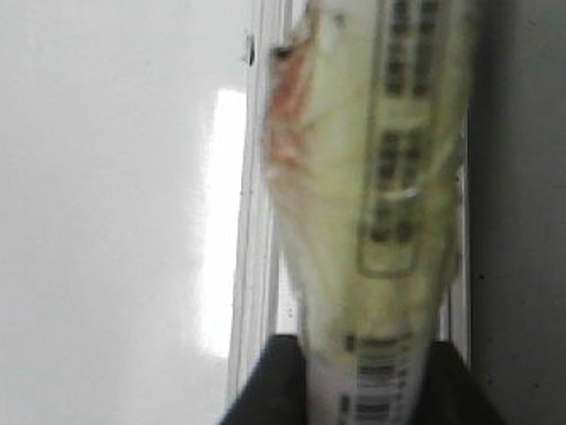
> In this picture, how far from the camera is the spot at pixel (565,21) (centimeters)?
It's roughly 109.1 centimeters from the lens.
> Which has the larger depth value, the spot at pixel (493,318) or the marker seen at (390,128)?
That would be the spot at pixel (493,318).
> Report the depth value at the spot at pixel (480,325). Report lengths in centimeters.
It's 103.2 centimeters away.
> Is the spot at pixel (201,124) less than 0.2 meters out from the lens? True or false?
False.
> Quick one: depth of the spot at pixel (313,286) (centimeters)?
Roughly 8.7 centimeters.
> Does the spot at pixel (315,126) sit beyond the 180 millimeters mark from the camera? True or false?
False.
